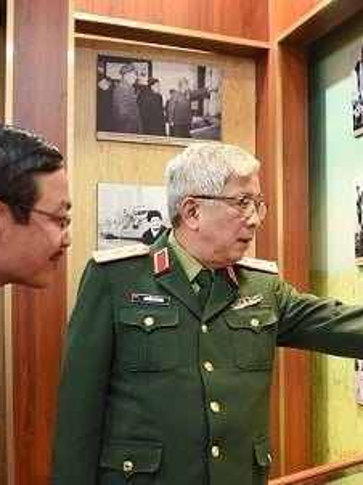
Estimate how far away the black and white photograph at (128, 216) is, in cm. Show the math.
Endpoints: (96, 216), (167, 216)
True size ≈ 27.4 cm
Apparent size = 167 − 96 = 71 px
Focal length ≈ 740 px
Distance = focal length × true size / apparent size = 740 × 27.4 / 71 = 285.6 cm
